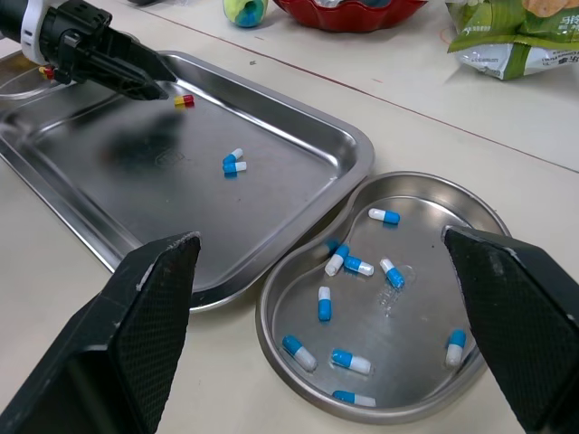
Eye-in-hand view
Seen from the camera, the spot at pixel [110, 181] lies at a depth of 28.9 centimetres.
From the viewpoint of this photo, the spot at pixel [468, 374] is 16.4 centimetres away.
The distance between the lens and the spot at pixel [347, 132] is 29.1 centimetres.
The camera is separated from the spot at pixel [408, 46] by 44.4 centimetres.
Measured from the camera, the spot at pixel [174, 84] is 39.6 centimetres away.
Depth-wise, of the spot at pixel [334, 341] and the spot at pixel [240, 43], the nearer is the spot at pixel [334, 341].
